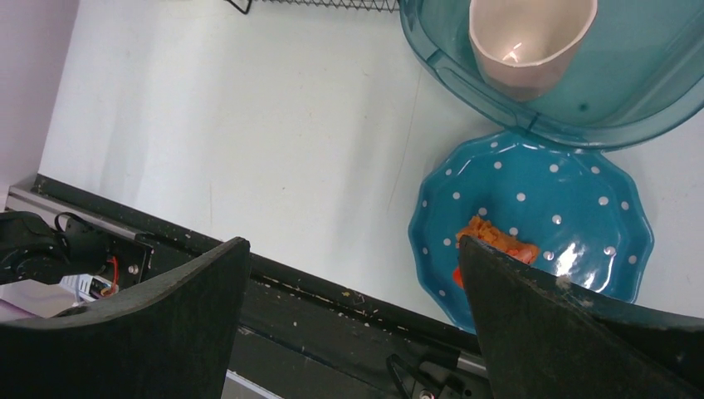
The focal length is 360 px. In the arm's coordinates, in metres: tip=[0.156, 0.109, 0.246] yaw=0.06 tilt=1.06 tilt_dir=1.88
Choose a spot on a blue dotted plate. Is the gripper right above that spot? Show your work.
Blue dotted plate: at (547, 191)
Going straight down, the gripper lands at: (444, 243)
Error right in the image ≈ 0.094 m
Error up in the image ≈ 0.047 m
Image right, in the arm's axes = (cos(yaw), sin(yaw)) = (cos(0.06), sin(0.06)) = (0.998, 0.060)
Image up, in the arm's axes = (-sin(yaw), cos(yaw)) = (-0.060, 0.998)
Move = error right × image right + error up × image up = 0.094 × (0.998, 0.060) + 0.047 × (-0.060, 0.998) = (0.091, 0.053) m
Goal = tip + move = (0.156, 0.109) + (0.091, 0.053) = (0.247, 0.162) m
Distance to move = √(0.091² + 0.053²) = 0.105 m
Lined up (within 0.02 m)? 0.105 ≥ 0.02, so no
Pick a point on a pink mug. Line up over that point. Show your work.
Pink mug: at (531, 37)
Going straight down, the gripper lands at: (444, 243)
Error right in the image ≈ 0.087 m
Error up in the image ≈ 0.189 m
Image right, in the arm's axes = (cos(yaw), sin(yaw)) = (cos(0.06), sin(0.06)) = (0.998, 0.060)
Image up, in the arm's axes = (-sin(yaw), cos(yaw)) = (-0.060, 0.998)
Move = error right × image right + error up × image up = 0.087 × (0.998, 0.060) + 0.189 × (-0.060, 0.998) = (0.075, 0.194) m
Goal = tip + move = (0.156, 0.109) + (0.075, 0.194) = (0.231, 0.303) m
Distance to move = √(0.075² + 0.194²) = 0.208 m
Lined up before moving (within 0.02 m)? 0.208 ≥ 0.02, so no
